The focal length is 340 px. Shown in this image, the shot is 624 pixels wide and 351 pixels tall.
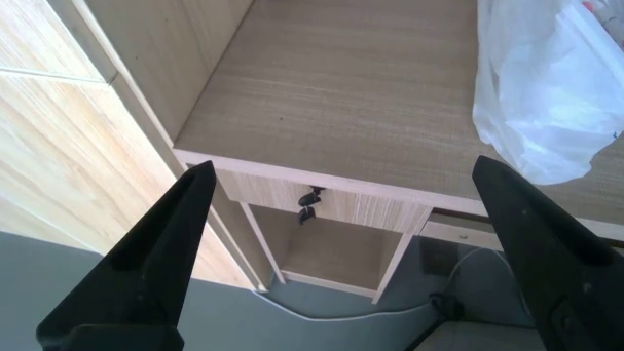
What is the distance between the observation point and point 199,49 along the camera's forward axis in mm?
420

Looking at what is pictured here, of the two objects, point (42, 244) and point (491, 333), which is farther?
point (42, 244)

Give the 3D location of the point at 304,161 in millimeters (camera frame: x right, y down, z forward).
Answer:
(-8, -15, 379)

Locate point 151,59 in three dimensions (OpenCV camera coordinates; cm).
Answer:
(-16.2, -11.8, 33.7)

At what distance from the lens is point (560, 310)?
8.2 cm

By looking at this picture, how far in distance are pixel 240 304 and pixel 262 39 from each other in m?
0.77

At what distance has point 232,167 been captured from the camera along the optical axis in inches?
15.70

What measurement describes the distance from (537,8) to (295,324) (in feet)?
2.94

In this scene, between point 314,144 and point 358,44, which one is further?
point 358,44

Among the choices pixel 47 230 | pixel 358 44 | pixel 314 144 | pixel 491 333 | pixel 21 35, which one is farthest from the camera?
pixel 491 333

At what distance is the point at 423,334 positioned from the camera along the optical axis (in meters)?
0.91

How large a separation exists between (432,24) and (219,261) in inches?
24.30

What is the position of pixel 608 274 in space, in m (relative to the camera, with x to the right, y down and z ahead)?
(0.067, 0.022, 0.074)

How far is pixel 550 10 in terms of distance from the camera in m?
0.30

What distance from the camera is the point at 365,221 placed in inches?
18.87

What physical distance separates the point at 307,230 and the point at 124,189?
55.3cm

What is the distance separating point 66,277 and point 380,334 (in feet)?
3.41

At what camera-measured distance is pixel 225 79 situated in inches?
17.89

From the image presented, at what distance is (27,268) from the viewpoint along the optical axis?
1.12m

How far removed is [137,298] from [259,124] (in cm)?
34.8

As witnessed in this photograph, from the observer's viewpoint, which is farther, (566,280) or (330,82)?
(330,82)

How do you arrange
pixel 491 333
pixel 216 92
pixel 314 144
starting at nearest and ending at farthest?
1. pixel 314 144
2. pixel 216 92
3. pixel 491 333

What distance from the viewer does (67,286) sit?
1081mm
